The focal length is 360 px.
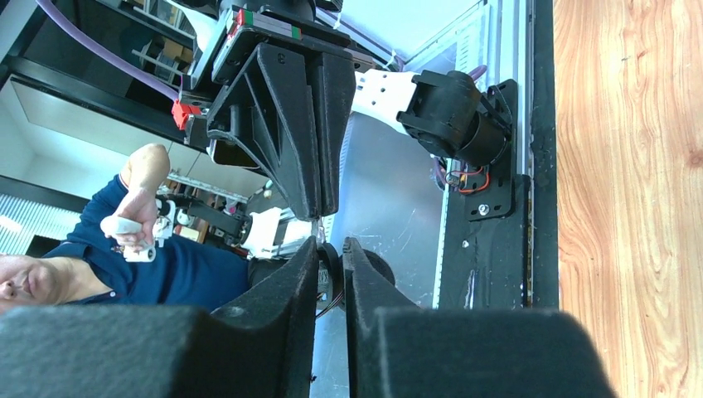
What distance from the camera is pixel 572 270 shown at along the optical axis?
1.139 ft

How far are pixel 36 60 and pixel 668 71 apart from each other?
15.023ft

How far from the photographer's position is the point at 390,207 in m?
0.646

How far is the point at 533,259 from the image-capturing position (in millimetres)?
393

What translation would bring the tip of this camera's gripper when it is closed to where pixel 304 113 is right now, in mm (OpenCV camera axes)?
(-14, -57, 12)

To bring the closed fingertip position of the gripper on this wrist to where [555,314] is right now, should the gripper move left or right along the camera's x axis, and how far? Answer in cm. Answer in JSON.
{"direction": "right", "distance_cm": 2.6}

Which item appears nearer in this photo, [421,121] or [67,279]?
[421,121]

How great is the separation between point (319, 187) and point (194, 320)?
123mm

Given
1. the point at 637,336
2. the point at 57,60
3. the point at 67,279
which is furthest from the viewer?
the point at 57,60

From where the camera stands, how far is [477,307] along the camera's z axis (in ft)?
1.386

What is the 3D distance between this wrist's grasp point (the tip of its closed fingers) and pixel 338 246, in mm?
615

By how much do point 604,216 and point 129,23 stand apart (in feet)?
16.332

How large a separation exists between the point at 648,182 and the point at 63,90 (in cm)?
442.6

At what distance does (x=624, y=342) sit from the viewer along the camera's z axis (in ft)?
0.967

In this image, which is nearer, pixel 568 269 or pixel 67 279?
pixel 568 269

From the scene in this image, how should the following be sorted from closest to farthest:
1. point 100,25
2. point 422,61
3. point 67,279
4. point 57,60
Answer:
point 422,61 < point 67,279 < point 57,60 < point 100,25

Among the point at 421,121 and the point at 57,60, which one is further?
the point at 57,60

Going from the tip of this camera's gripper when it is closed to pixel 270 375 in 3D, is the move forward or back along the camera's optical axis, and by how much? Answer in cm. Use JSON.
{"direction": "back", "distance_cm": 9.1}

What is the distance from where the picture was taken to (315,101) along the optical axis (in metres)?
0.168

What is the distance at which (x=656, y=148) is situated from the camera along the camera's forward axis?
32.3 centimetres

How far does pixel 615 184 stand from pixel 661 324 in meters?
0.129

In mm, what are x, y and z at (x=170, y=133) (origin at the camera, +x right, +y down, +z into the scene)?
(-1948, -690, 3888)

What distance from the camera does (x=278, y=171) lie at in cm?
17.6

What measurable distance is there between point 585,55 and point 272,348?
1.644 ft

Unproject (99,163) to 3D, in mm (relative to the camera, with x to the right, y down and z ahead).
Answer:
(-2736, -365, 3895)

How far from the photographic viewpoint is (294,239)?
3.143 ft

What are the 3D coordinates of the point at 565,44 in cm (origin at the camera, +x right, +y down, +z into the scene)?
(27.3, -19.1, 44.3)
